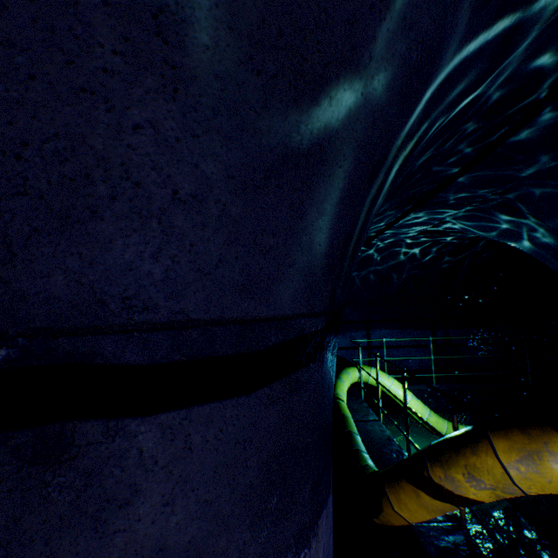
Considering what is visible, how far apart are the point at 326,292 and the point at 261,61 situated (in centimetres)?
76

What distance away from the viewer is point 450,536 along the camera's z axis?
8.79 feet

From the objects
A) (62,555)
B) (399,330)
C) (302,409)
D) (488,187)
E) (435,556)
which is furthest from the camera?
(399,330)

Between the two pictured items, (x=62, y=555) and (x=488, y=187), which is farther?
(x=488, y=187)

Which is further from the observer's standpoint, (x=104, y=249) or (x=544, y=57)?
(x=544, y=57)

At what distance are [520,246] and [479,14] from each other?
18.0 feet

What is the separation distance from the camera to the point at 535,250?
4.85 m

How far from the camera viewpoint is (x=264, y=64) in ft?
2.05

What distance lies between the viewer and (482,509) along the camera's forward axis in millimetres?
4062

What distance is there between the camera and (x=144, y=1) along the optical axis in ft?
1.59

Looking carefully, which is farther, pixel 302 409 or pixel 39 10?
pixel 302 409

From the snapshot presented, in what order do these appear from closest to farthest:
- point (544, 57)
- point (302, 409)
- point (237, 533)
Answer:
point (237, 533), point (302, 409), point (544, 57)

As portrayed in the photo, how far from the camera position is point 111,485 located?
65 cm

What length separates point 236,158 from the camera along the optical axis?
0.67 m

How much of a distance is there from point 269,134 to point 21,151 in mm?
499

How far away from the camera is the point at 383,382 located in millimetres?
6555

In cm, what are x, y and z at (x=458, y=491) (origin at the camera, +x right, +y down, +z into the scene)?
(124, 147, 193)

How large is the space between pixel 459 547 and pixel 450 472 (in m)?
1.31

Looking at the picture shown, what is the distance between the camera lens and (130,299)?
0.63 m

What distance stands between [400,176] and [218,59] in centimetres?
153

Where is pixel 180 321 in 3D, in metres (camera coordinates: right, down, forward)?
(-0.25, 0.11, 0.70)

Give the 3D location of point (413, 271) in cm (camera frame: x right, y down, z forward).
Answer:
(410, -23, 848)

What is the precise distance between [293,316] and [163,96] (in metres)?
0.70
